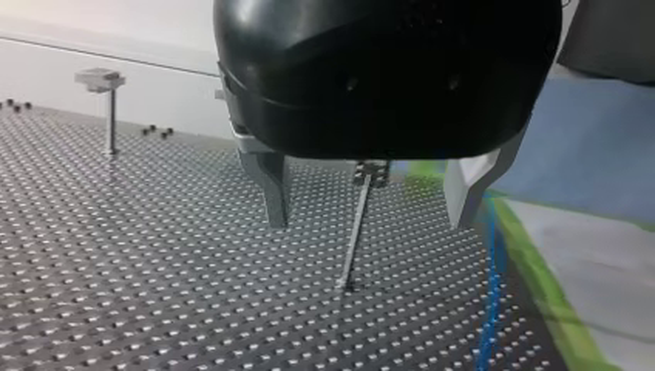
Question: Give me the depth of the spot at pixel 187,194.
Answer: Roughly 58.2 centimeters.

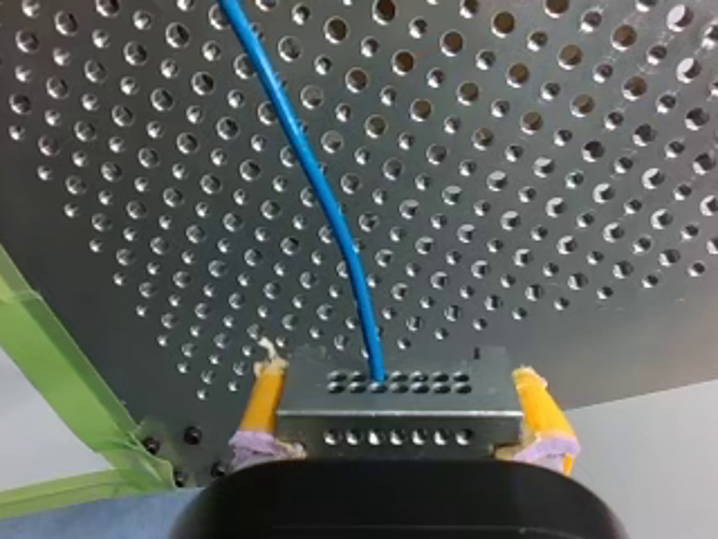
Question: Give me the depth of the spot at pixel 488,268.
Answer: Roughly 31.1 centimeters.

